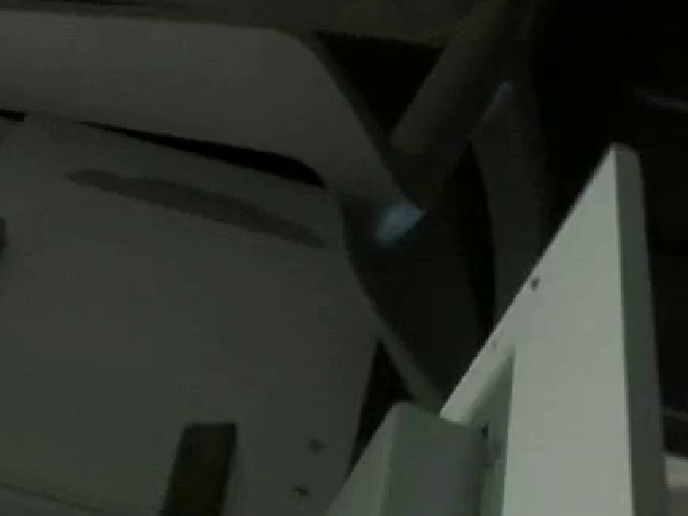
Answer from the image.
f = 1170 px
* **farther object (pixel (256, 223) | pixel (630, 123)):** pixel (630, 123)
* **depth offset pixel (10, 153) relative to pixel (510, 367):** 353mm
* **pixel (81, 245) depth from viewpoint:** 656mm
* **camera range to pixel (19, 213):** 668mm
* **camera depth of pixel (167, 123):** 573mm
